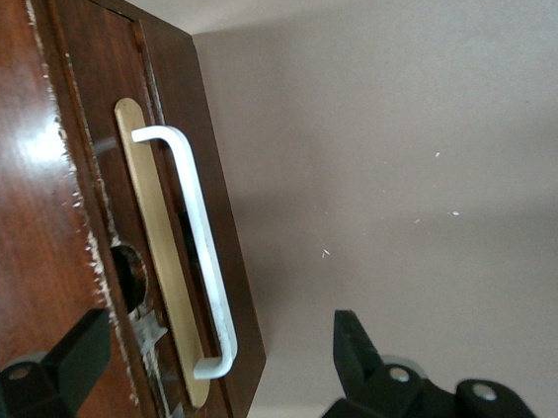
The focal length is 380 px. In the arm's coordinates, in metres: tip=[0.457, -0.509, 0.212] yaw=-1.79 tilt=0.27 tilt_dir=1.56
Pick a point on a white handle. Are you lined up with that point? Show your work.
White handle: pixel (212, 368)
Where the gripper would land: (294, 216)
Error right in the picture ≈ -0.030 m
Error up in the picture ≈ -0.066 m
Picture right, in the arm's axes = (cos(yaw), sin(yaw)) = (cos(-1.79), sin(-1.79)) = (-0.217, -0.976)
Picture up, in the arm's axes = (-sin(yaw), cos(yaw)) = (0.976, -0.217)
Move = error right × picture right + error up × picture up = -0.030 × (-0.217, -0.976) + (-0.066) × (0.976, -0.217) = (-0.058, 0.044) m
Target = tip + move = (0.457, -0.509) + (-0.058, 0.044) = (0.399, -0.465) m
Length of the move = √((-0.058)² + 0.044²) = 0.073 m
Lined up (within 0.02 m)? 0.073 ≥ 0.02, so no
